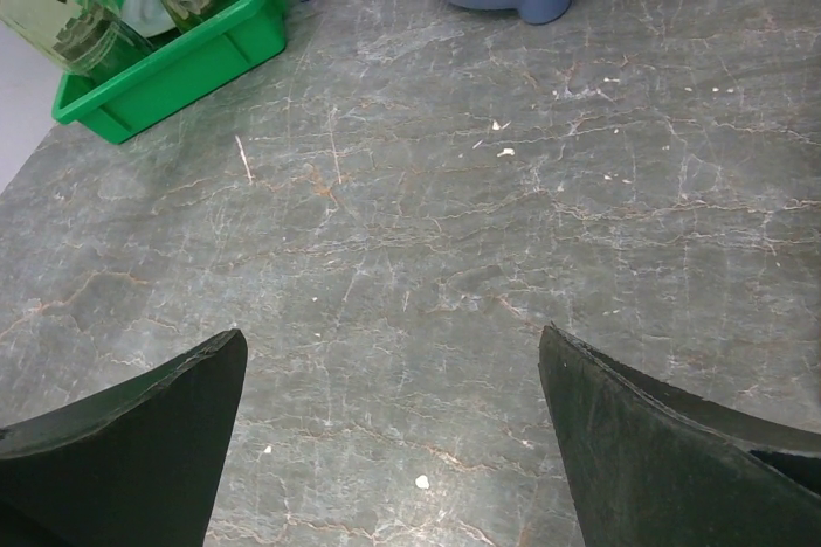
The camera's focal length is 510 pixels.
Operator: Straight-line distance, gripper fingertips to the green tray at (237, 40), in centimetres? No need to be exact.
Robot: Around 41 cm, I'd say.
